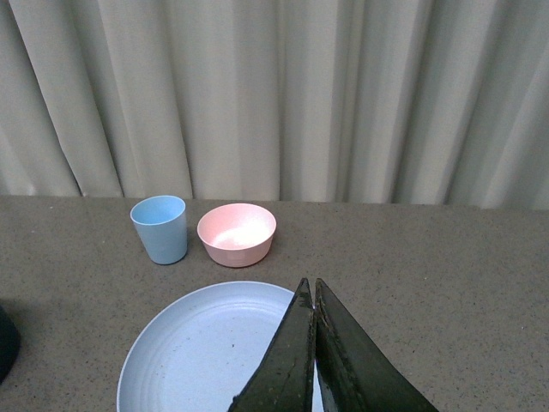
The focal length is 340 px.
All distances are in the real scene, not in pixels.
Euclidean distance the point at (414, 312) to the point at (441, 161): 31.0cm
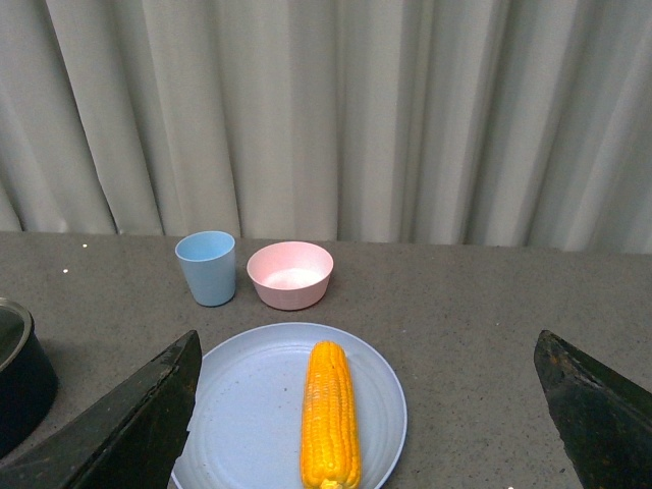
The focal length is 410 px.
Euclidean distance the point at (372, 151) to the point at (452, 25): 20.3cm
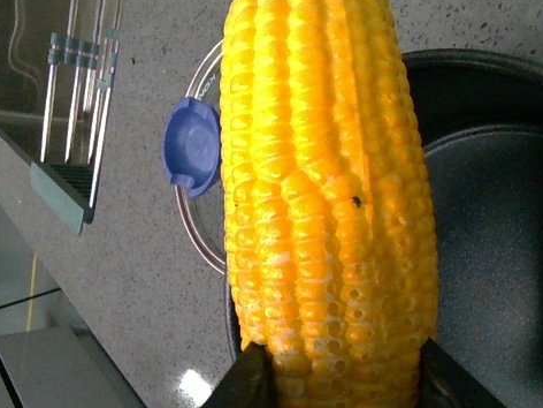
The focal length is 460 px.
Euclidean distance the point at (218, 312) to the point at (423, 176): 26.4cm
